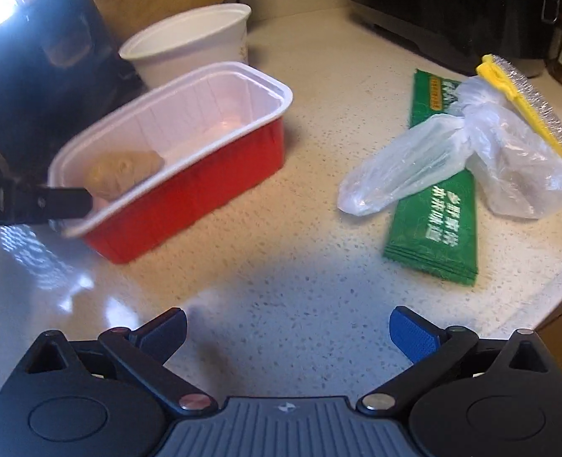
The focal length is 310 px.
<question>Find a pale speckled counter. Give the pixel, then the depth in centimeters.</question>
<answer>(283, 287), 17.7 centimeters</answer>
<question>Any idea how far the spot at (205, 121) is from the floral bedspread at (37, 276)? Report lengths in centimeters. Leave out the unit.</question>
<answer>not found</answer>
